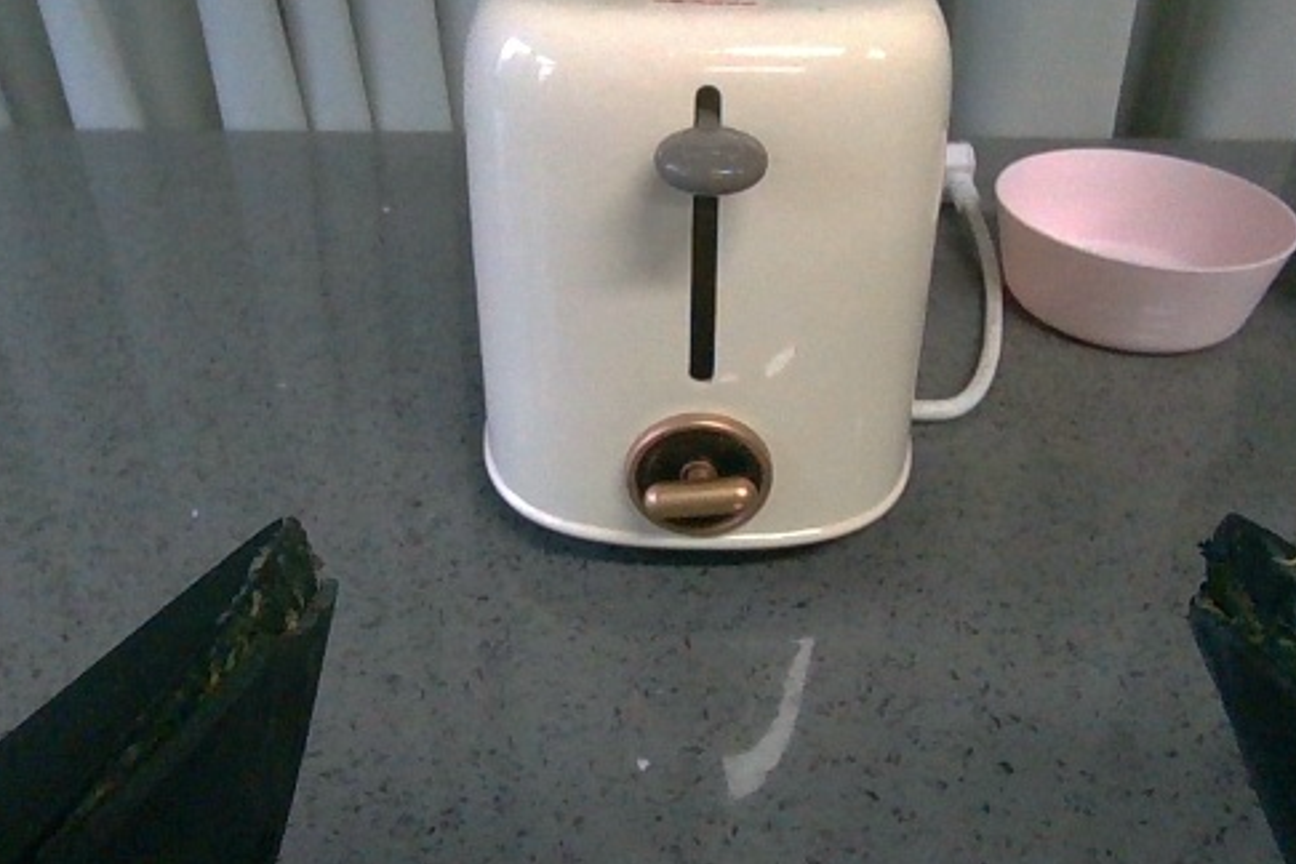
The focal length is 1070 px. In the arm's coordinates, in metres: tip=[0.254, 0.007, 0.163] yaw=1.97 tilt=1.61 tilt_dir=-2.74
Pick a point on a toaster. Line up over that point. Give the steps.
Toaster: pixel (705, 148)
Spot straight below the gripper: below the picture
Error right in the picture ≈ 0.003 m
Error up in the picture ≈ 0.134 m
Picture right, in the arm's axes = (cos(yaw), sin(yaw)) = (cos(1.97), sin(1.97)) = (-0.389, 0.921)
Picture up, in the arm's axes = (-sin(yaw), cos(yaw)) = (-0.921, -0.389)
Move = error right × picture right + error up × picture up = 0.003 × (-0.389, 0.921) + 0.134 × (-0.921, -0.389) = (-0.125, -0.049) m
Target = tip + move = (0.254, 0.007) + (-0.125, -0.049) = (0.129, -0.042) m
Distance to move = √((-0.125)² + (-0.049)²) = 0.134 m
Lined up to begin with (within 0.02 m)? 0.134 ≥ 0.02, so no
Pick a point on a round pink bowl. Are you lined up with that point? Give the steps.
Round pink bowl: pixel (1156, 286)
Spot straight below the gripper: below the picture
Error right in the picture ≈ 0.181 m
Error up in the picture ≈ 0.269 m
Picture right, in the arm's axes = (cos(yaw), sin(yaw)) = (cos(1.97), sin(1.97)) = (-0.389, 0.921)
Picture up, in the arm's axes = (-sin(yaw), cos(yaw)) = (-0.921, -0.389)
Move = error right × picture right + error up × picture up = 0.181 × (-0.389, 0.921) + 0.269 × (-0.921, -0.389) = (-0.318, 0.062) m
Target = tip + move = (0.254, 0.007) + (-0.318, 0.062) = (-0.064, 0.069) m
Distance to move = √((-0.318)² + 0.062²) = 0.324 m
Lined up (within 0.02 m)? 0.324 ≥ 0.02, so no
